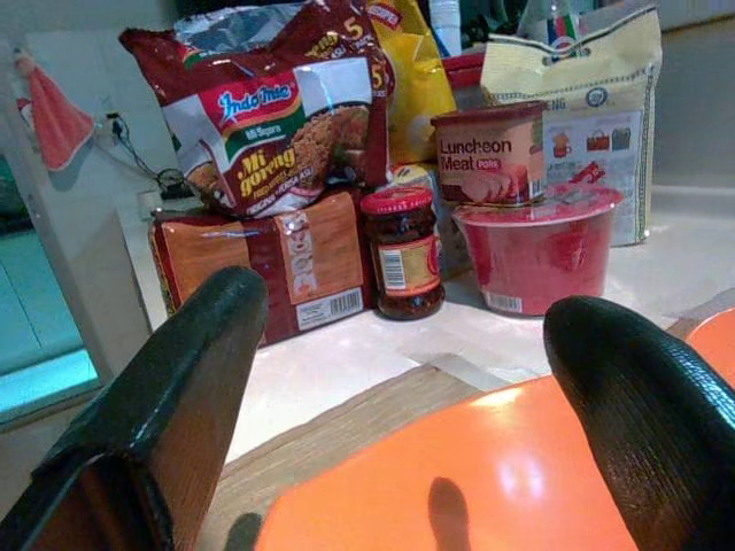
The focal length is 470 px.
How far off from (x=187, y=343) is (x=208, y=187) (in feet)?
1.08

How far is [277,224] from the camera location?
14.96 inches

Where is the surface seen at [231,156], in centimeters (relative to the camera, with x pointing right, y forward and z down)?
(-11.0, 36.4, -9.3)

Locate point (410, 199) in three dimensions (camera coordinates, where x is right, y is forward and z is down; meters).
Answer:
(0.031, 0.381, -0.062)

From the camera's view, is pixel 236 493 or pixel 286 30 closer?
pixel 236 493

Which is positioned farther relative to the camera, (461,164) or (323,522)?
(461,164)

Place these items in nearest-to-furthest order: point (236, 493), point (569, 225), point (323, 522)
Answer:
point (323, 522) → point (236, 493) → point (569, 225)

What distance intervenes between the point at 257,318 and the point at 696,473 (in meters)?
0.08

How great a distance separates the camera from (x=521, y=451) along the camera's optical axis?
0.18 meters

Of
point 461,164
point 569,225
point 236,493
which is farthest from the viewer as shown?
point 461,164

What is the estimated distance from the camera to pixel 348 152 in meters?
0.40

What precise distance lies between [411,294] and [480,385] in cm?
11.9

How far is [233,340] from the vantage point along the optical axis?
0.272 feet

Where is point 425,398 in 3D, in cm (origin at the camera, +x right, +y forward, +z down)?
(3.3, 29.4, 7.8)

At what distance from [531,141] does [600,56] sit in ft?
0.50

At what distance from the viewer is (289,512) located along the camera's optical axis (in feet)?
0.49

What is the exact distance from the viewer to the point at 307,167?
384 millimetres

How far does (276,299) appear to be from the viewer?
39.5 centimetres

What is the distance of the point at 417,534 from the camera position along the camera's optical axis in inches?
6.35

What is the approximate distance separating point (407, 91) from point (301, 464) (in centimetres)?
33.5

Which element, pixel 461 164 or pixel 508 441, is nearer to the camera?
pixel 508 441

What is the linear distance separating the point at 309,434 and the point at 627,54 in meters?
0.43

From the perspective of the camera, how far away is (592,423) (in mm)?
86
